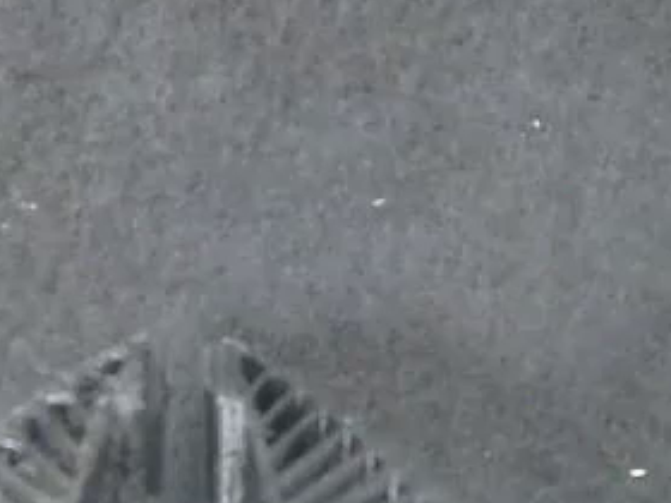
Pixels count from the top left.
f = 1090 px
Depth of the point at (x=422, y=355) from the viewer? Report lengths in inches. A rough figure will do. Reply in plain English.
The range from the camera to the point at (x=422, y=355) is 6 inches.
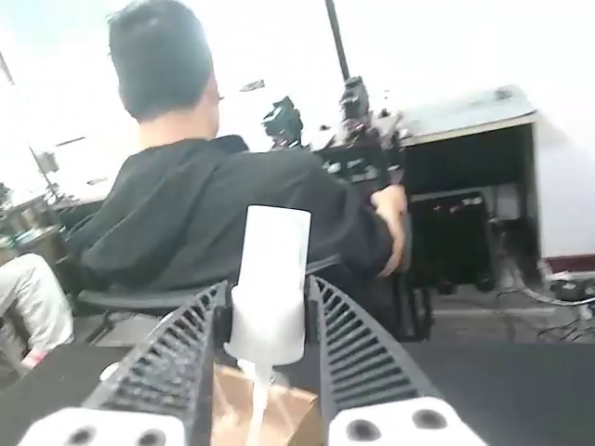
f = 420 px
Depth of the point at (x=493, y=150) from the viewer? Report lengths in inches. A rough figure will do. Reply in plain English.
The range from the camera to the point at (x=493, y=150) is 55 inches.
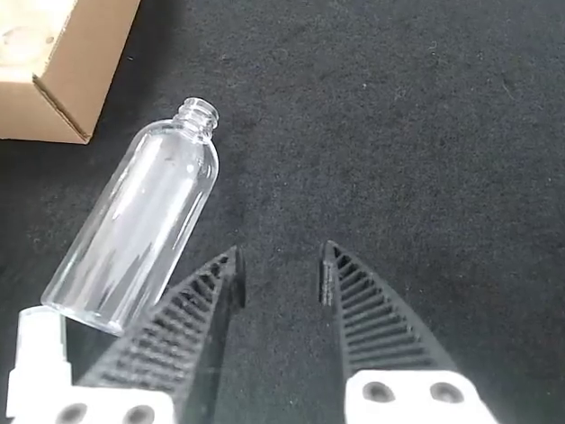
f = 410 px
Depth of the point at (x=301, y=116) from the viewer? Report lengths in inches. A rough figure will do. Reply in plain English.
The range from the camera to the point at (x=301, y=116) is 8 inches.
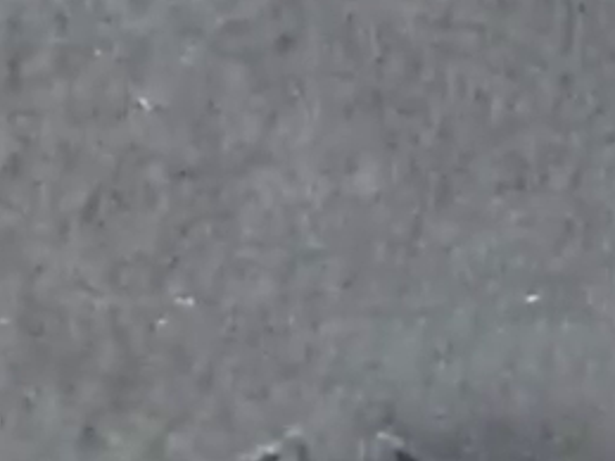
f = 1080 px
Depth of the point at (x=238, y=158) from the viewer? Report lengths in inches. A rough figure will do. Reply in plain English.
The range from the camera to the point at (x=238, y=158) is 6 inches.
